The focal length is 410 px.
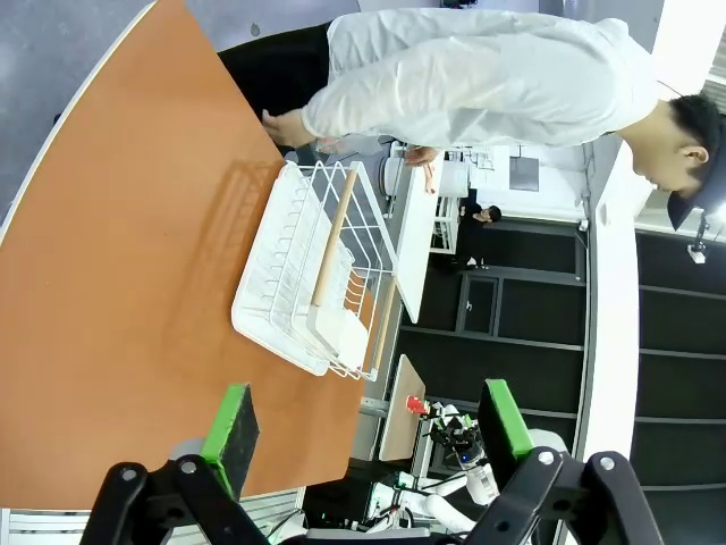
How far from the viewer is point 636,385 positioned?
4.06 metres

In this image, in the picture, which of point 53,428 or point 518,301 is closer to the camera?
point 53,428

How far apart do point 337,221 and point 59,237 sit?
0.40 meters

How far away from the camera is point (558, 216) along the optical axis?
5.16m

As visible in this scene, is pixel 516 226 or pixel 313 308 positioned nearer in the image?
pixel 313 308

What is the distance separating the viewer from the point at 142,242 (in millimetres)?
418

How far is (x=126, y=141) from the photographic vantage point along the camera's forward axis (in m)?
0.37

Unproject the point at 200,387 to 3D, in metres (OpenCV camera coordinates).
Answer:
(-0.227, 0.152, 0.532)

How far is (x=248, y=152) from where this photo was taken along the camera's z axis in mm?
601

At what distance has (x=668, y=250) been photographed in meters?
4.47

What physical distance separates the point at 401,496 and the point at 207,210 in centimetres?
205.2

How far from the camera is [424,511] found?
78.80 inches

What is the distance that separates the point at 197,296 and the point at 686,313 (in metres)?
5.71

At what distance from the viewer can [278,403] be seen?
761 millimetres

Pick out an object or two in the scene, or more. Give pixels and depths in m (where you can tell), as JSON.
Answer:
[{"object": "rack", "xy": [313, 274]}, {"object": "table", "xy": [112, 285], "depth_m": 0.381}]

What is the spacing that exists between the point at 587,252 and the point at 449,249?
195.6cm

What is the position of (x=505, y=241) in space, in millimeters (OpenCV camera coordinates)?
(1934, -505, 5336)

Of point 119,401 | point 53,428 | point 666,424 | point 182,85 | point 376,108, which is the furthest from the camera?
point 666,424
